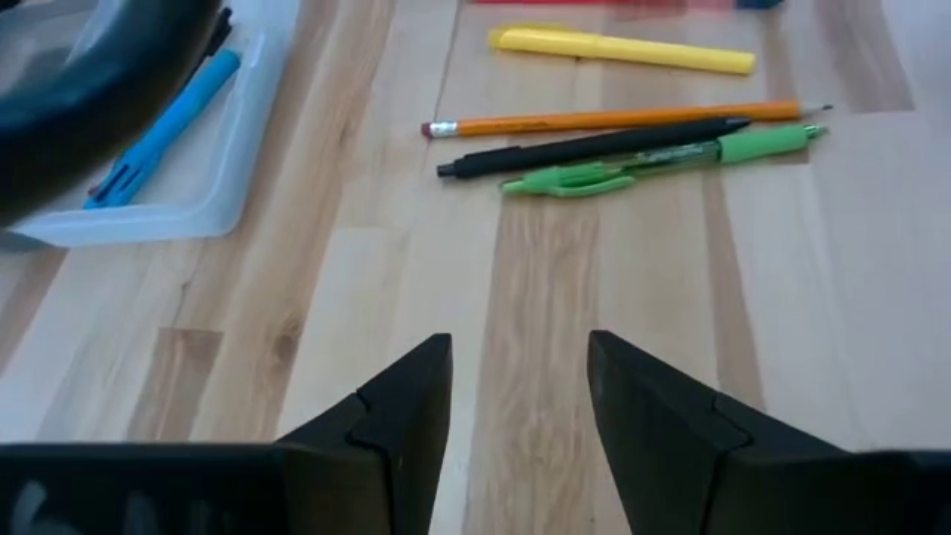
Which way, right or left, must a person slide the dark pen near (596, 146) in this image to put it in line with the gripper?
left
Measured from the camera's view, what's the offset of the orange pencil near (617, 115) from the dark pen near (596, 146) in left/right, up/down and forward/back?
1.2 cm right, 1.7 cm up, 0.7 cm forward
